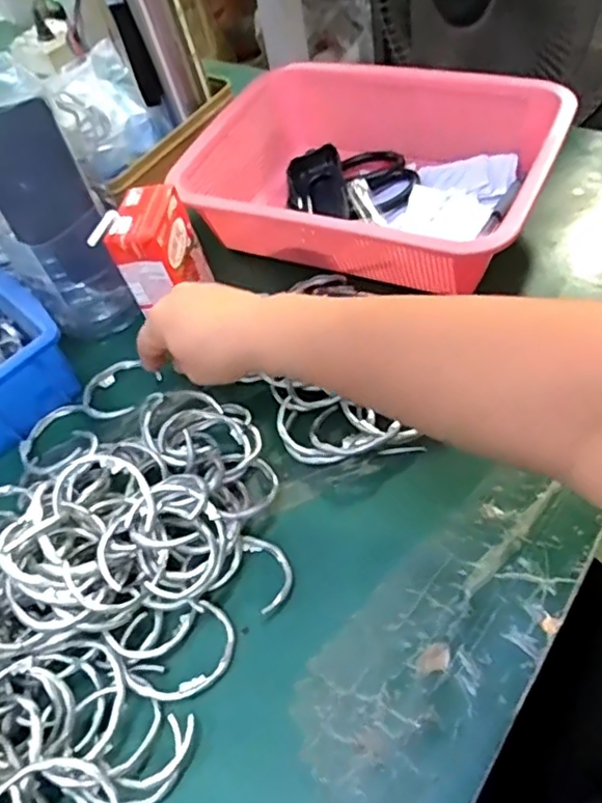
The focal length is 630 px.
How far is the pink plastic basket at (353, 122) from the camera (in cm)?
55.4
